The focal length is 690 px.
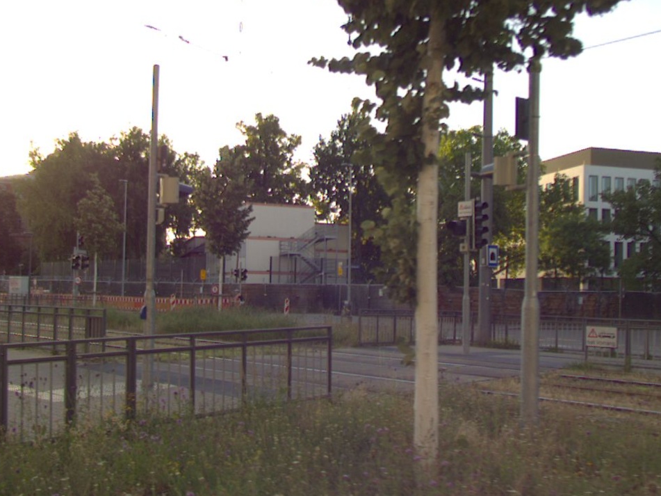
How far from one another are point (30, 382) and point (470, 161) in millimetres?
65956

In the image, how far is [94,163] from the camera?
69.2 m

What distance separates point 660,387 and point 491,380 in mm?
2645

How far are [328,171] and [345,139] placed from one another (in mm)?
4793

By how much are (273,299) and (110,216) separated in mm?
21258

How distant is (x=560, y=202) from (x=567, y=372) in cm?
6242

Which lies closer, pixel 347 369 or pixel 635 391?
pixel 635 391

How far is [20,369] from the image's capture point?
11.2m

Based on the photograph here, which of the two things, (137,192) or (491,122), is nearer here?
(491,122)

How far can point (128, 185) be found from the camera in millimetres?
65766

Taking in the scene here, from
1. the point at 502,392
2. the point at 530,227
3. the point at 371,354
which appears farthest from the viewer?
the point at 371,354

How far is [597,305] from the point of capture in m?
47.3

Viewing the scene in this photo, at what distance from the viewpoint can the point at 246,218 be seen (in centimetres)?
2570

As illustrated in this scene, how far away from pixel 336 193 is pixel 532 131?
5892 centimetres

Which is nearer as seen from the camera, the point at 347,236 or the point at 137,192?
the point at 137,192

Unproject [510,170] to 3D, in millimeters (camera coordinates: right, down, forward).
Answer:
(17811, -7500, 70943)

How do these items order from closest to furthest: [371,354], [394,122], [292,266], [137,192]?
[394,122] < [371,354] < [292,266] < [137,192]

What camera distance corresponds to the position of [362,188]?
67191 millimetres

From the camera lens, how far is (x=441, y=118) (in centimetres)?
471

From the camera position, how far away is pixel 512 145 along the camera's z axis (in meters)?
77.6

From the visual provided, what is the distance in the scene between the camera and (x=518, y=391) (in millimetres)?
10318

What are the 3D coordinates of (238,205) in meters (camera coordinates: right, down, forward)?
(-3.39, -1.50, 25.20)

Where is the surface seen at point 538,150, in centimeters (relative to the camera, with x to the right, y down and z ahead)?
(191, -87, 661)
